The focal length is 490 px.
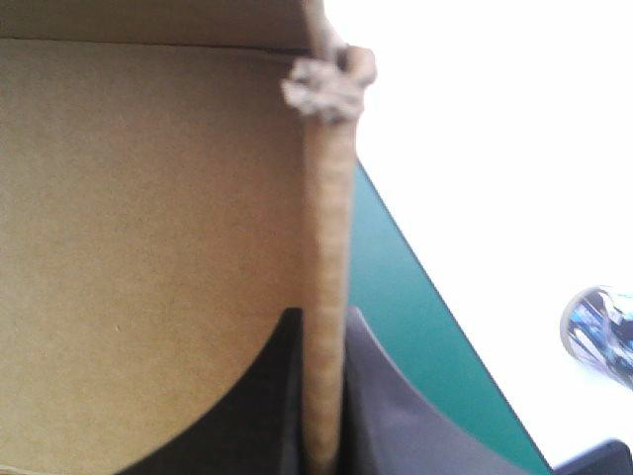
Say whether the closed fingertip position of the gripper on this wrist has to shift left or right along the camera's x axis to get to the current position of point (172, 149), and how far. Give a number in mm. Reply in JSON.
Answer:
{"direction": "left", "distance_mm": 47}

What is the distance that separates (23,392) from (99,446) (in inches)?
1.35

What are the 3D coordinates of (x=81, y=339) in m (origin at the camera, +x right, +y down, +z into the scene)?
(-0.082, 0.044, 0.174)

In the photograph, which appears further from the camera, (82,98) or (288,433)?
(82,98)

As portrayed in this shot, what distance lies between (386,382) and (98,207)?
4.61 inches

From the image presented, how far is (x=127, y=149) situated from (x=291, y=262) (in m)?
0.064

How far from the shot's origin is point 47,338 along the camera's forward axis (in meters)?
0.174

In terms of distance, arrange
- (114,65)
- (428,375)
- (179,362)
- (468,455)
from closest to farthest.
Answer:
(468,455) → (114,65) → (179,362) → (428,375)

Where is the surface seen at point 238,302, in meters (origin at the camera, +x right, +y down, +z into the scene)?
(-0.027, 0.031, 0.170)

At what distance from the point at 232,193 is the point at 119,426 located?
9.9 centimetres

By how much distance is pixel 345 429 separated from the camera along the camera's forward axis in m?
0.079

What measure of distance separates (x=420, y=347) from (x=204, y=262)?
16.7 cm

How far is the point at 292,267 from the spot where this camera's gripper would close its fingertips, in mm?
47

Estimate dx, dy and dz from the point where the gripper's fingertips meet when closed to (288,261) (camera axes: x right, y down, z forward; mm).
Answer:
(-11, -16, 43)

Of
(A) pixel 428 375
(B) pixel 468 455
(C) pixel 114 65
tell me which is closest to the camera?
(B) pixel 468 455

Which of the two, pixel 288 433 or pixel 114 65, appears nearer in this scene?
pixel 288 433

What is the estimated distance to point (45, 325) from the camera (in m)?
0.173

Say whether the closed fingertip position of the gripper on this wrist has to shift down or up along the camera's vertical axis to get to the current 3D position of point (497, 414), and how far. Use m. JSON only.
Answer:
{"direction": "down", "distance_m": 0.087}

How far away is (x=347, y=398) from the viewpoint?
81 mm

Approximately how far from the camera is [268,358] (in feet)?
0.302

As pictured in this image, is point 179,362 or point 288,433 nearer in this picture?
point 288,433

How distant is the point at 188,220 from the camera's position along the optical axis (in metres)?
0.162

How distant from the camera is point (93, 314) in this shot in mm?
171

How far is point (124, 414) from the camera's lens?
181 mm

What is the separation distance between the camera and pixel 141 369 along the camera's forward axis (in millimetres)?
176

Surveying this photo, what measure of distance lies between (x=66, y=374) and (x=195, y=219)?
0.077 meters

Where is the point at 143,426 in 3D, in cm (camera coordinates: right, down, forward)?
(-6.3, 7.8, 18.2)
